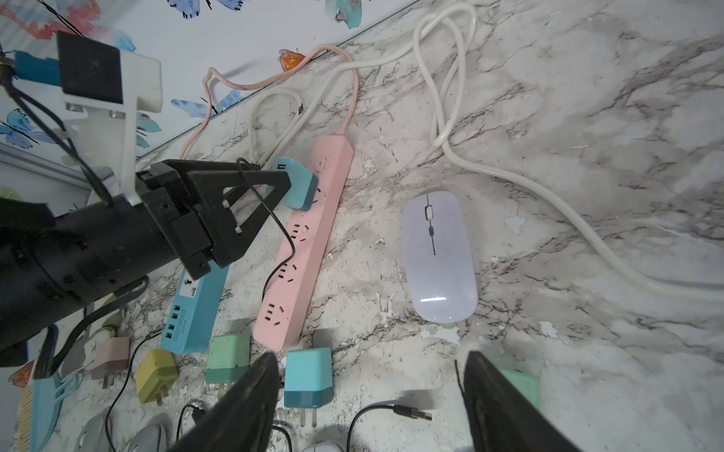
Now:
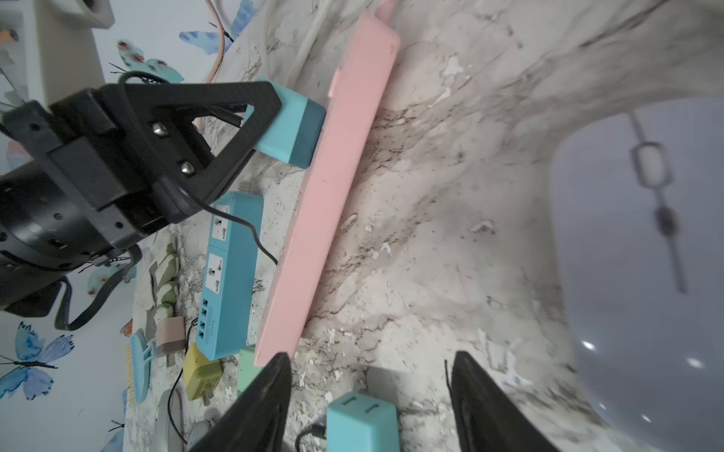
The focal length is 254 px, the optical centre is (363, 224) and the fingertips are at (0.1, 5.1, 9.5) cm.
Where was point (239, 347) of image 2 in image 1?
[205, 344]
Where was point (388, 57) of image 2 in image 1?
[350, 156]
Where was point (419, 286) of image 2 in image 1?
[347, 275]
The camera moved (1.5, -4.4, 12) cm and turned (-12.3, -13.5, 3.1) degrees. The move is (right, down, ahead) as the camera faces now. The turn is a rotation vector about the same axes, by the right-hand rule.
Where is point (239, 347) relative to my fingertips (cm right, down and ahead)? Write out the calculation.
In image 1: (205, 344)
Lens distortion: small
Corrected for the turn = (205, 344) rotated by (12.3, 13.5, -3.1) degrees = (290, 280)
Shift in y = 280 - 347 = -67 px
Pixels from centre = 280 - 224 = 56 px
Depth = (focal length * move down - pixels from centre * move ahead) / shift = (254 * (-4.4) - 56 * 12) / (-67) = (-1117.6 - 672) / (-67) = -1789.6 / (-67) = 26.7 cm
Right of the camera: about -13.1 cm
Down from the camera: about 12.1 cm
Offset = (right, down, depth) - fingertips = (-13.1, 12.1, 26.7) - (0.1, 5.1, 9.5) = (-13.2, 7.0, 17.2) cm
If I closed now, would that point be between the fingertips? no
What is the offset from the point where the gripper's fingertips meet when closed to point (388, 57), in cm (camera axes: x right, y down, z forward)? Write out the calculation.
In image 1: (350, 156)
Lens distortion: small
Corrected for the turn = (350, 156) rotated by (12.3, 13.5, -3.1) degrees = (406, 90)
Shift in y = 90 - 57 = 33 px
Pixels from centre = 90 - 224 = -134 px
Depth = (focal length * move down - pixels from centre * move ahead) / shift = (254 * (-4.4) - (-134) * 12) / 33 = (-1117.6 - (-1608)) / 33 = 490.4 / 33 = 14.9 cm
Right of the camera: about 1.4 cm
Down from the camera: about -9.2 cm
Offset = (right, down, depth) - fingertips = (1.4, -9.2, 14.9) - (0.1, 5.1, 9.5) = (1.3, -14.3, 5.4) cm
If I closed now, would that point be between the fingertips? no
